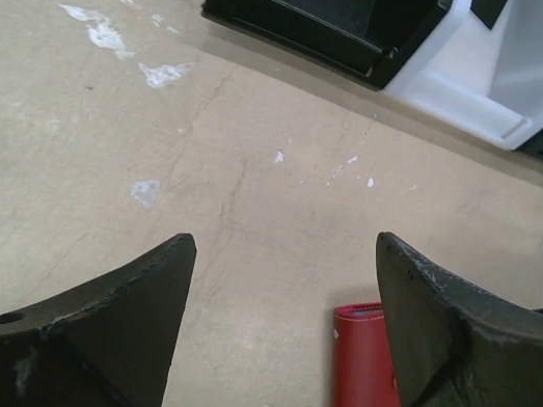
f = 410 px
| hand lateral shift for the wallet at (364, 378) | right 0.048 meters |
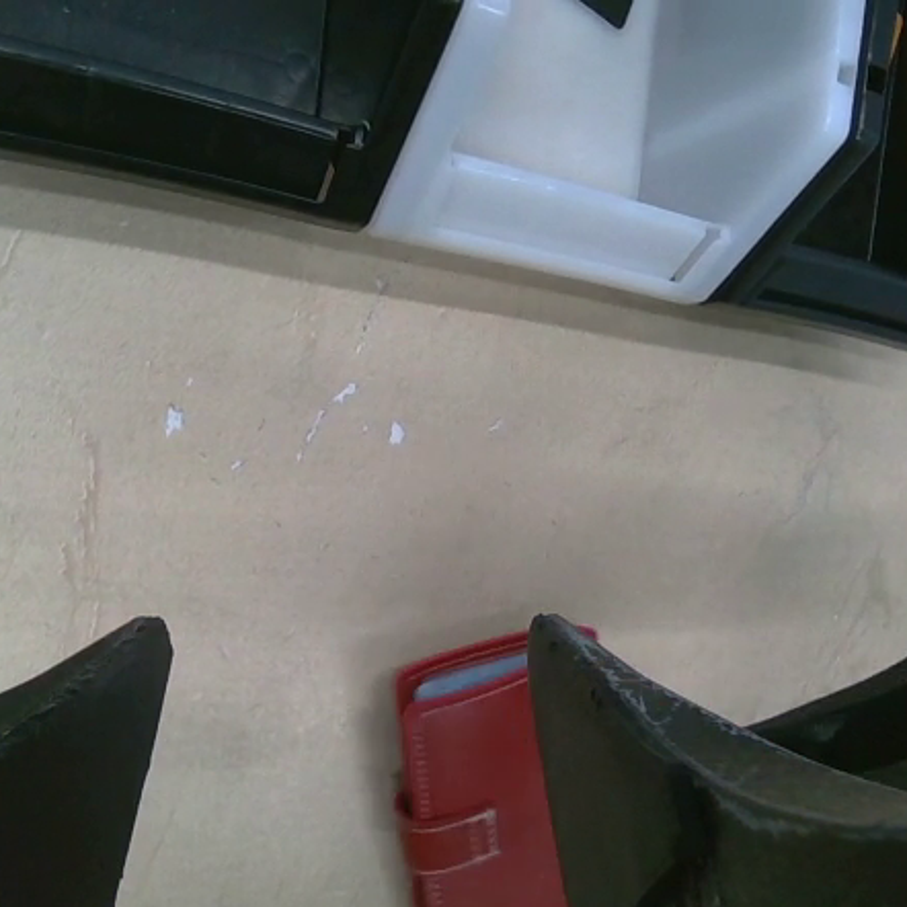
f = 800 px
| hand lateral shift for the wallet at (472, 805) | right 0.035 meters |
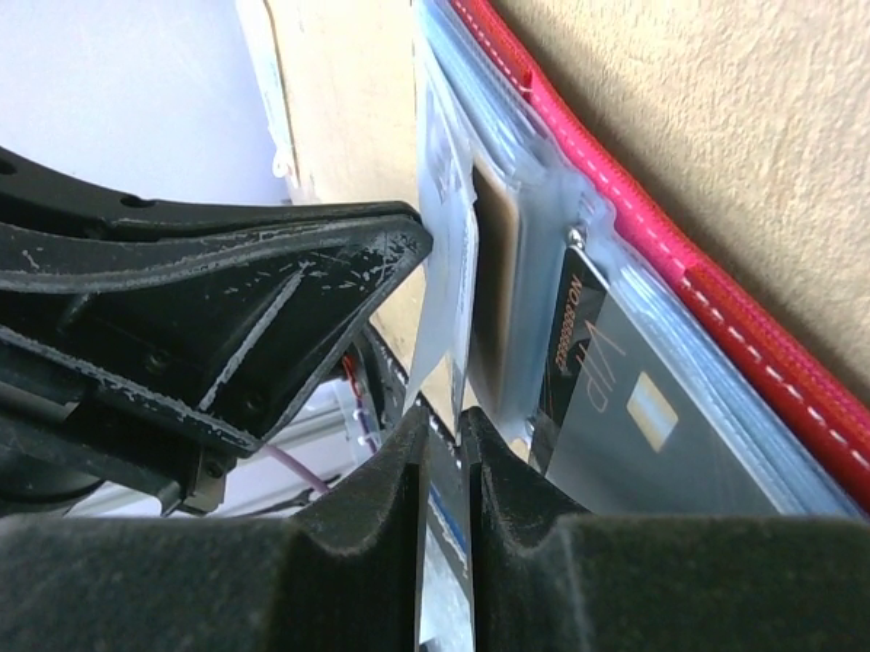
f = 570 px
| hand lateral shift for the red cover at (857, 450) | right 0.045 meters |
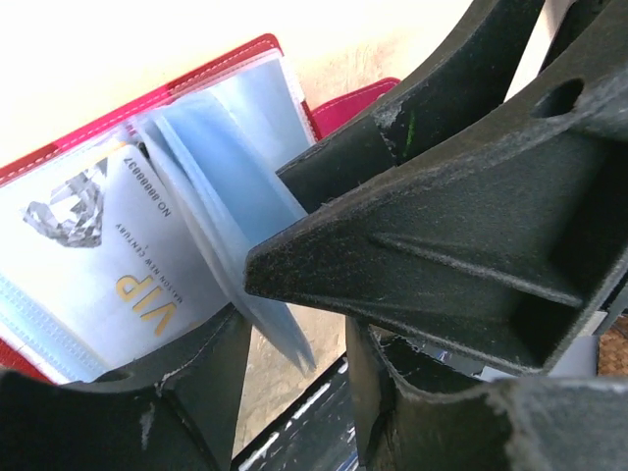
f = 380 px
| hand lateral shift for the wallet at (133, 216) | left 0.058 meters |
